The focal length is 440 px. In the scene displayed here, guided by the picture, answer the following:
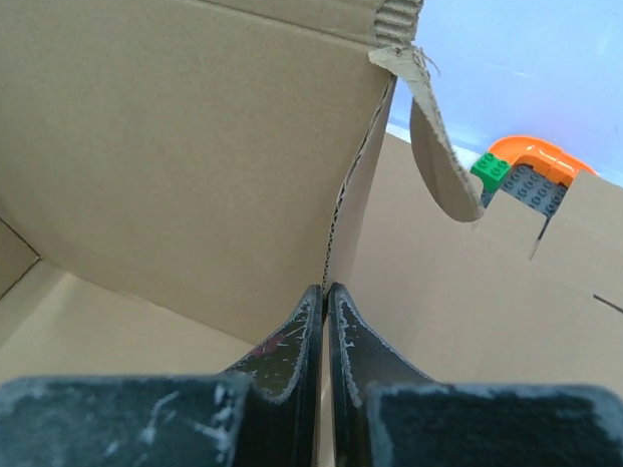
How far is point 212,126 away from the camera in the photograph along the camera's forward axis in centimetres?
17.3

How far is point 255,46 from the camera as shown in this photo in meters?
0.141

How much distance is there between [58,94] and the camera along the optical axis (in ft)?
0.636

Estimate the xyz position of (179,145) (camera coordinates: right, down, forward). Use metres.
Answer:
(-0.056, -0.037, 0.188)

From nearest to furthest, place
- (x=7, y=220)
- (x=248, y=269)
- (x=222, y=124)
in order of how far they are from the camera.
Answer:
(x=222, y=124), (x=248, y=269), (x=7, y=220)

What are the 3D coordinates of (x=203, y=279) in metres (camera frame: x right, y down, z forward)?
(-0.067, 0.029, 0.277)

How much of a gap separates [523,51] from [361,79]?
0.382m

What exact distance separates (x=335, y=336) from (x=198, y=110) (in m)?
0.111

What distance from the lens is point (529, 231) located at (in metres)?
0.397

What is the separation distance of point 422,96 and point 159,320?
0.287 meters

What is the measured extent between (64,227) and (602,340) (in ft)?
1.365

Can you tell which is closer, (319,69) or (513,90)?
(319,69)

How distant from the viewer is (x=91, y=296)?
0.354m

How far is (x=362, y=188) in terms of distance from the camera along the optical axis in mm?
153

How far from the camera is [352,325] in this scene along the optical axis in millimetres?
106

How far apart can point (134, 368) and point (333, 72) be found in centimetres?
27.3

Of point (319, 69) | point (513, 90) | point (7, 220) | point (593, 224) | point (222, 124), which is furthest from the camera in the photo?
point (513, 90)

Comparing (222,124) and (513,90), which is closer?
(222,124)

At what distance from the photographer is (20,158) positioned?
0.244 metres

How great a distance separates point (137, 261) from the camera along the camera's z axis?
11.59 inches

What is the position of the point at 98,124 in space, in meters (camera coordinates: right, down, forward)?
(-0.094, -0.048, 0.199)

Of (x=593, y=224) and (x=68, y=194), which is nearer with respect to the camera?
(x=68, y=194)

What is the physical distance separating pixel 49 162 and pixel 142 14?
125 mm
